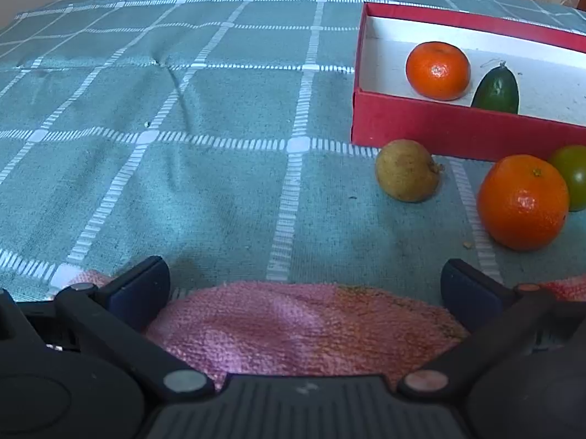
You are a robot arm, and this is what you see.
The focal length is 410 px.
The actual distance between the brown fruit located at (407, 174) and the green checked cloth located at (177, 118) is close to 5.8 inches.
In reality, the brown fruit located at (407, 174) is 1.1 inches wide.
The Euclidean distance from the box located at (566, 74) to the green tomato located at (579, 164) measures 8.0 inches.
